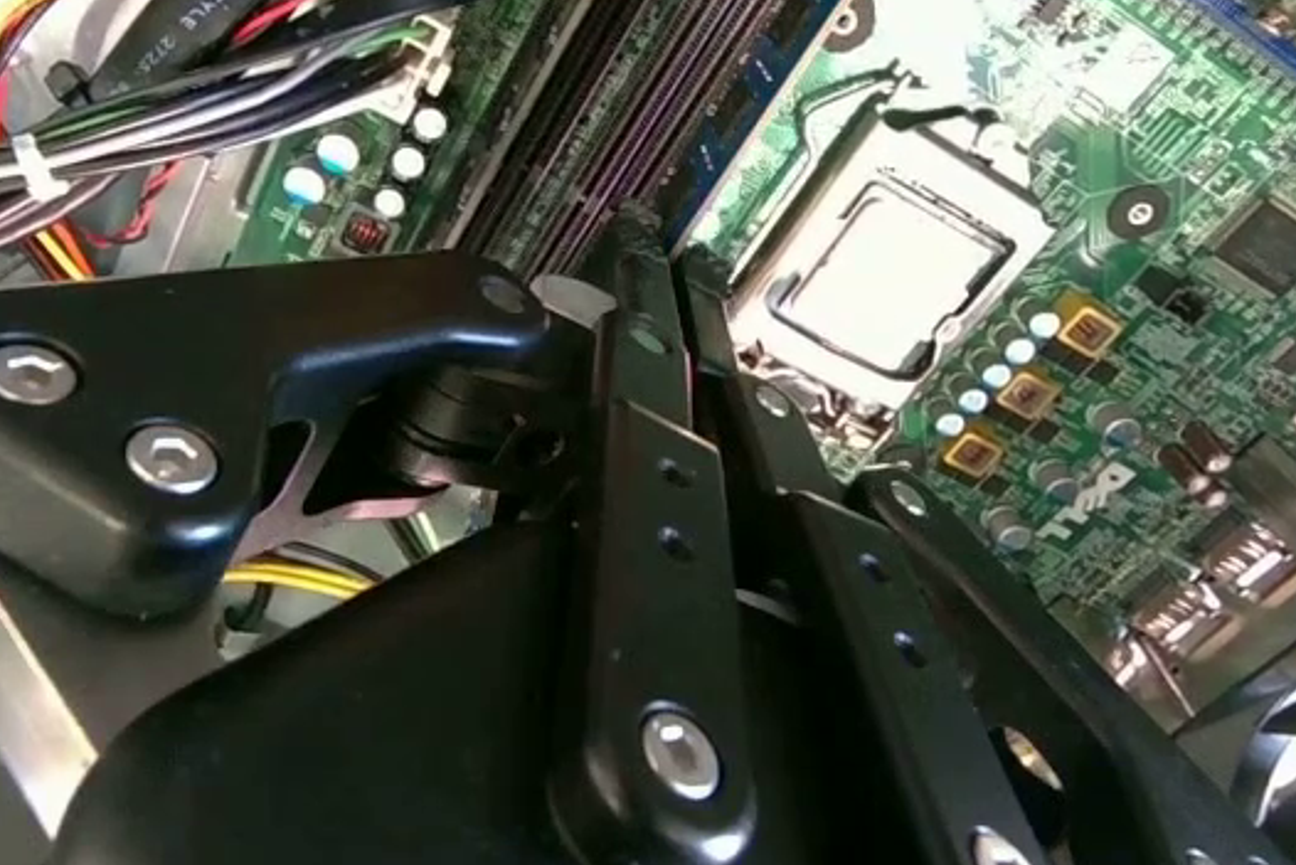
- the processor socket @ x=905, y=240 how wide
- 5.5 cm.
